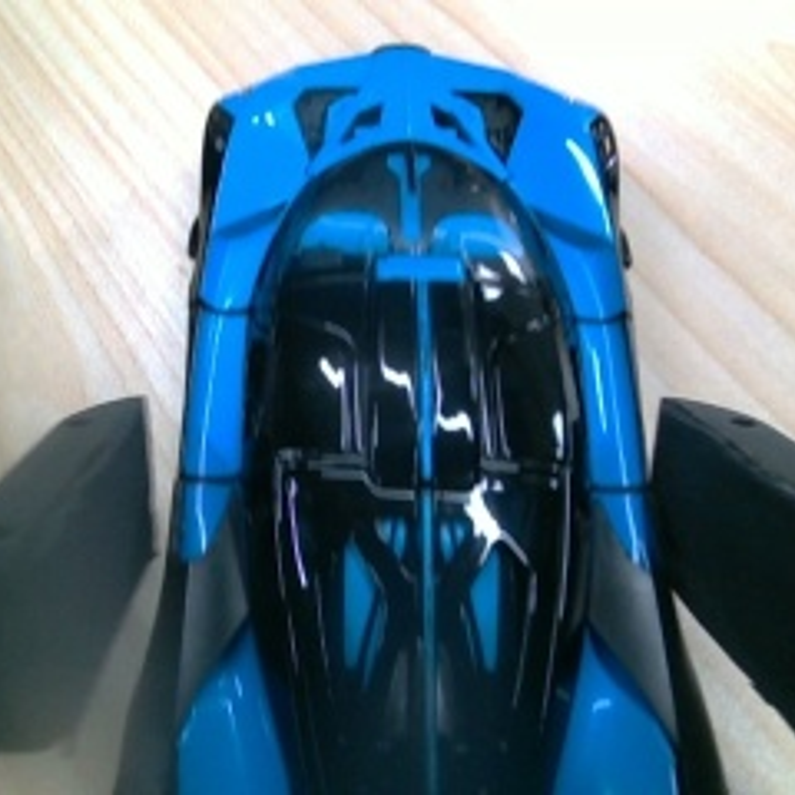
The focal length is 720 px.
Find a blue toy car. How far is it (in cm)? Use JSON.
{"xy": [448, 657], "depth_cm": 6.8}
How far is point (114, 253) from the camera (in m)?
0.137
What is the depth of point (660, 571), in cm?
7.9
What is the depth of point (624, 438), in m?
0.084
